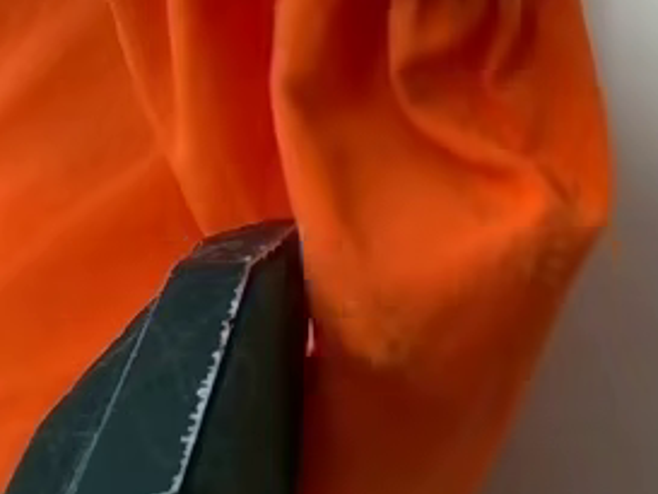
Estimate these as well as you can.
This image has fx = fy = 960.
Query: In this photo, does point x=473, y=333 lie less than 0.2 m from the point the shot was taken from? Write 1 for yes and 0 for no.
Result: 1
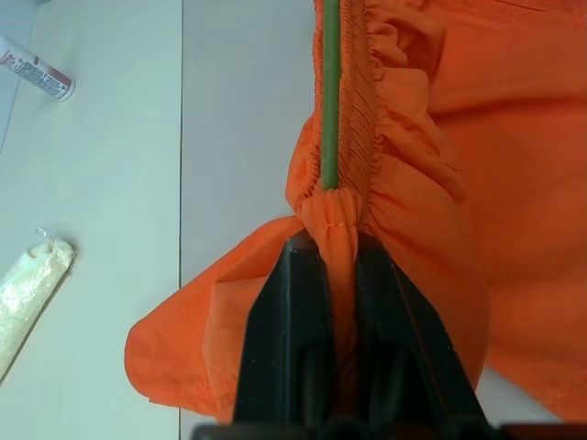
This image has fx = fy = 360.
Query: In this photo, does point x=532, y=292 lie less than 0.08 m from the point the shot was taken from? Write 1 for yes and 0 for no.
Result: 0
